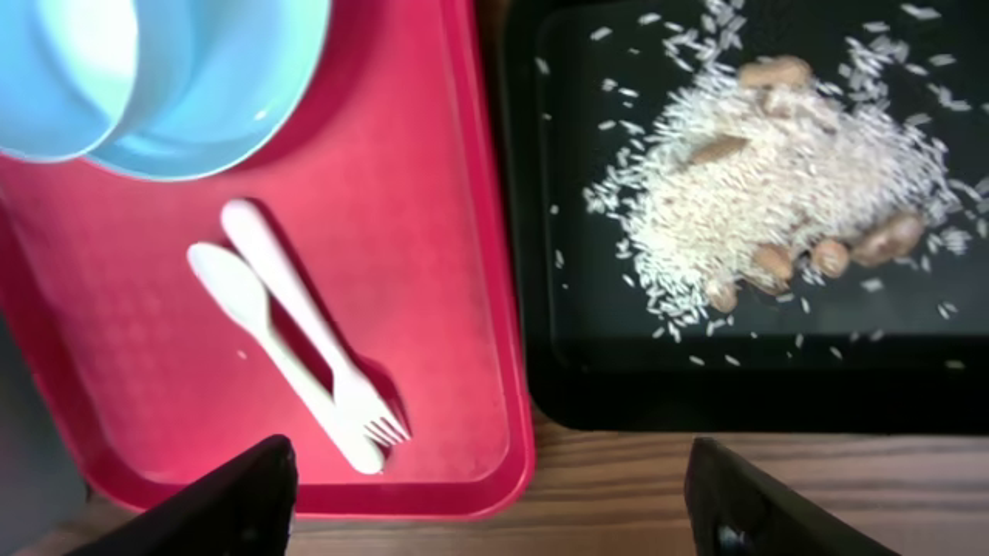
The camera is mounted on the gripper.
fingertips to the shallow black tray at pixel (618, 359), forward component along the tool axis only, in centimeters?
13.8 centimeters
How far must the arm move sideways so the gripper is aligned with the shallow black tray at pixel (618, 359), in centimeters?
right 6.3 centimeters
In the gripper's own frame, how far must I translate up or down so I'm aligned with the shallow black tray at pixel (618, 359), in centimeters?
down 7.0 centimeters
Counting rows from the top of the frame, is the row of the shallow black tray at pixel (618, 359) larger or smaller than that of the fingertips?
smaller
